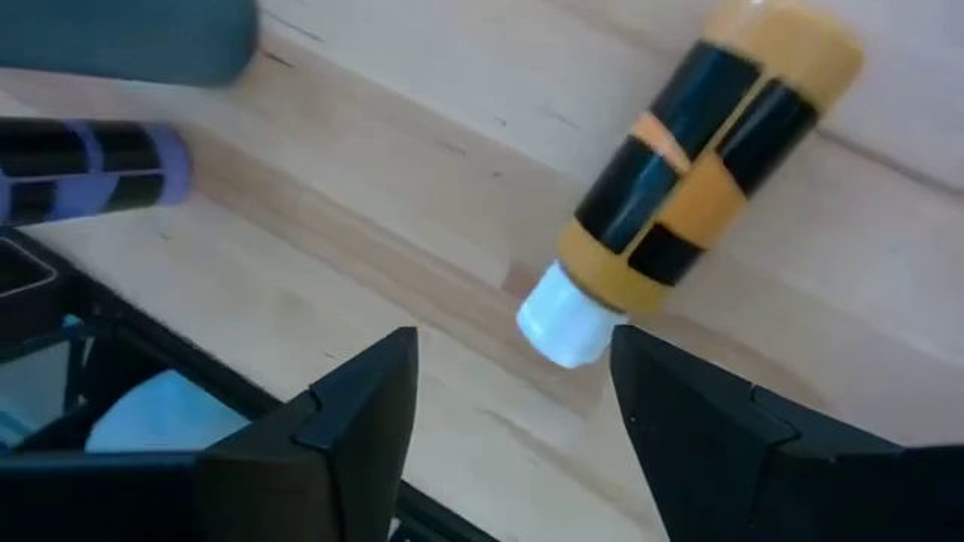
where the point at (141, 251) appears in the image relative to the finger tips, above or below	above
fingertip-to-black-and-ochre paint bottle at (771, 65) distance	79 mm
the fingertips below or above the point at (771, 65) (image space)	below
